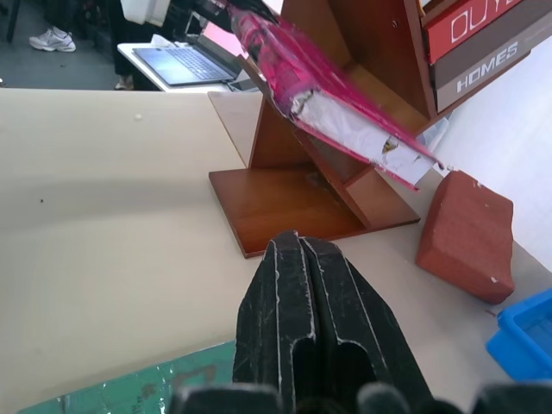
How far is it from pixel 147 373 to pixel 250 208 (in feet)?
0.78

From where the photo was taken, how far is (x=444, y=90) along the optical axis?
32.3 cm

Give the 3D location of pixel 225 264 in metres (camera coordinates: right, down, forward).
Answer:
(-0.052, 0.065, 0.385)

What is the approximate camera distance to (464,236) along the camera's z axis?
17.81 inches

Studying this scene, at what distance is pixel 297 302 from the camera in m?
0.06

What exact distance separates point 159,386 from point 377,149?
248 mm

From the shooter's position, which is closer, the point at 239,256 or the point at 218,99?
the point at 239,256

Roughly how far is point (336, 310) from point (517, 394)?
1.12 inches

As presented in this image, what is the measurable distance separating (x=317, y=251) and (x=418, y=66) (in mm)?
273

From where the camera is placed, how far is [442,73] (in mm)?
304

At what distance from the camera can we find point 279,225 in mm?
441

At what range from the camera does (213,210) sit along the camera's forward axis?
444mm

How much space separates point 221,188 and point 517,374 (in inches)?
15.59

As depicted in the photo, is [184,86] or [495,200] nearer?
[495,200]

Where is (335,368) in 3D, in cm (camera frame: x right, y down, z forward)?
(1.1, 2.9, 6.0)

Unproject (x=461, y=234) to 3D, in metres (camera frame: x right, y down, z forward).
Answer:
(0.255, 0.037, 0.454)

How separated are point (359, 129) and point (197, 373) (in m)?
0.23

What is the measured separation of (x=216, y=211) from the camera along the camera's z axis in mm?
444

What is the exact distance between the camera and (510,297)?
44.4 cm

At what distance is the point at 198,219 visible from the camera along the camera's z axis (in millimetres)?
426

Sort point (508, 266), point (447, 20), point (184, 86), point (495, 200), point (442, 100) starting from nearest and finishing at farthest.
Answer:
point (447, 20)
point (442, 100)
point (508, 266)
point (495, 200)
point (184, 86)

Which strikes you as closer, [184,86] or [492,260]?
[492,260]

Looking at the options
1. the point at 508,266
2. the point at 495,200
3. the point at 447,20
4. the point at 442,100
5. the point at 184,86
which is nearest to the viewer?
the point at 447,20
